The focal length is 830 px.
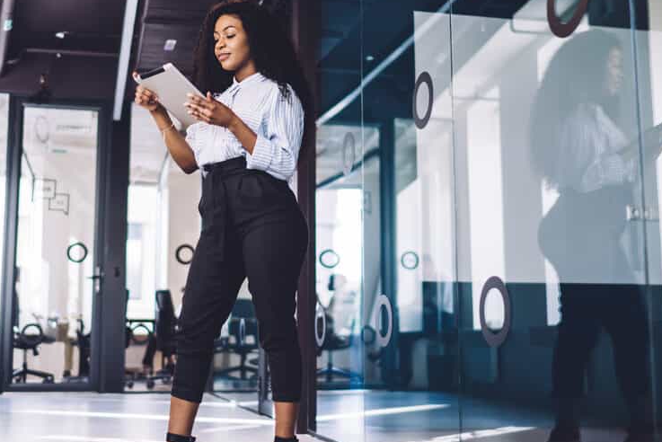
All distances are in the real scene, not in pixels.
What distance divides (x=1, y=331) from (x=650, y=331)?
626 cm

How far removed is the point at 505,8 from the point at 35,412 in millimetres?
3784

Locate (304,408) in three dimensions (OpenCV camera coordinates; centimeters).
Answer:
(-12, 81, 357)

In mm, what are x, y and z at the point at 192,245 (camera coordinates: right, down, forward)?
(-1262, 225, 7490)

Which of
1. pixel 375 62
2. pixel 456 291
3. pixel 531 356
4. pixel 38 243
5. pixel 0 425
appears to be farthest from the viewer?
pixel 38 243

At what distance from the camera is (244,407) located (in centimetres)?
543

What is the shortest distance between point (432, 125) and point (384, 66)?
55 cm

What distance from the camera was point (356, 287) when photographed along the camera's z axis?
332 cm

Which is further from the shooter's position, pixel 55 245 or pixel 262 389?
pixel 55 245

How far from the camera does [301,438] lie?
11.2 ft

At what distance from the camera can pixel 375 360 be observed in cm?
295

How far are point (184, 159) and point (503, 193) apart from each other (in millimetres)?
911

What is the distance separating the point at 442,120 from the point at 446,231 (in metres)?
0.33

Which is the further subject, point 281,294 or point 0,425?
point 0,425

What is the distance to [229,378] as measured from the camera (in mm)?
6398

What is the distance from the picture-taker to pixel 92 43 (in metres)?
7.03

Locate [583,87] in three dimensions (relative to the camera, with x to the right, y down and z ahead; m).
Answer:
(0.52, -0.28, 1.75)

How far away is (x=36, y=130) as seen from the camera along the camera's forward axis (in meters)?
7.07

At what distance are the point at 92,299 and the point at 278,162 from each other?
205 inches

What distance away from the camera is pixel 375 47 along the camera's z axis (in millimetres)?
3098

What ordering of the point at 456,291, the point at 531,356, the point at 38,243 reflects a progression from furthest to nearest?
the point at 38,243
the point at 456,291
the point at 531,356

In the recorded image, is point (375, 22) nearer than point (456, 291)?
No

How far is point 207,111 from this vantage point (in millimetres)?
2058
